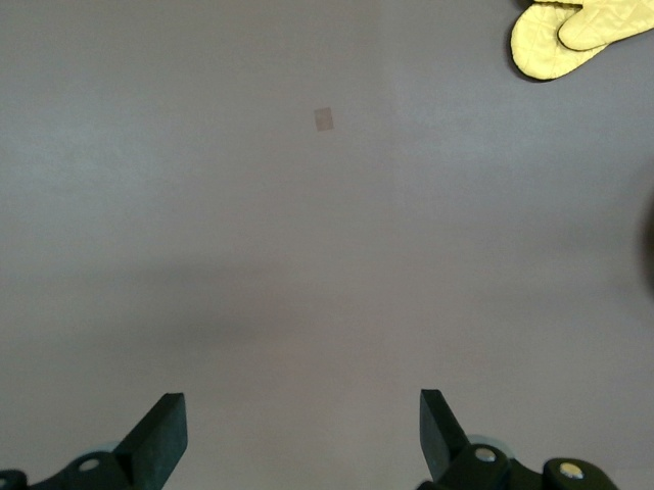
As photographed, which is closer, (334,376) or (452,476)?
(452,476)

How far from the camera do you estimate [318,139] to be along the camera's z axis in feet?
1.81

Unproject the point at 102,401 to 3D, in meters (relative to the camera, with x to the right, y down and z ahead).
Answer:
(-0.358, 0.240, 0.618)

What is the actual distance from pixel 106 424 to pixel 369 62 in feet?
2.22

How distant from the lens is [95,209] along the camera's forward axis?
1.869ft

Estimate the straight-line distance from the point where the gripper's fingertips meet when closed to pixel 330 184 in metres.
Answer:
0.43

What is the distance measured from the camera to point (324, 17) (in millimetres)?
529

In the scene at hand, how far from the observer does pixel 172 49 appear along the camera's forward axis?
0.54m

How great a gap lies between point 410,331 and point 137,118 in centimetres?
49.8

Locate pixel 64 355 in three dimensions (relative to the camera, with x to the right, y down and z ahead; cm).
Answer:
(-40.9, 16.4, 60.6)

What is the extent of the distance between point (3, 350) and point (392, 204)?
63.2 cm

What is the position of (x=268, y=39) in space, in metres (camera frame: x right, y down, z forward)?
(-0.084, -0.285, 0.534)

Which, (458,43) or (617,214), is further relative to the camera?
(617,214)

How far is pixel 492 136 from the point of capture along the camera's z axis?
1.811ft

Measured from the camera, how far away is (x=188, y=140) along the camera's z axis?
55.4cm

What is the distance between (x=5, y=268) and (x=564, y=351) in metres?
0.85

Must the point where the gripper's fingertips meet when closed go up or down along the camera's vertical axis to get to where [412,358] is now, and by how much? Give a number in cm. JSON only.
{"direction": "down", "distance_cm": 10.5}

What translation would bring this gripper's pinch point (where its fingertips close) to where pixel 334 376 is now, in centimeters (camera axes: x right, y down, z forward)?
(1.7, 13.3, 44.4)

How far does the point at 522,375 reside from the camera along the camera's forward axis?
0.61 metres

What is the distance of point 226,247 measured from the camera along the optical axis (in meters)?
0.58

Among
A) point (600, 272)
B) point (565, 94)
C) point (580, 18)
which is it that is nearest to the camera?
point (580, 18)

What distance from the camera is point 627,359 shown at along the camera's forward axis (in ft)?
1.98

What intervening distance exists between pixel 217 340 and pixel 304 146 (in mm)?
317

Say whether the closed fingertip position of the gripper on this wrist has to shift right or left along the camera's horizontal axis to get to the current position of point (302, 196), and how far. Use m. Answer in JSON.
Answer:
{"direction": "left", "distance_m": 0.028}

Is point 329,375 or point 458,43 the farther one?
point 329,375

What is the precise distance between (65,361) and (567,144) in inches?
31.97

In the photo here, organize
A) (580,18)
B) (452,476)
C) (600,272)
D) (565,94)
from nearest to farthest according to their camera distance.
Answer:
(452,476), (580,18), (565,94), (600,272)
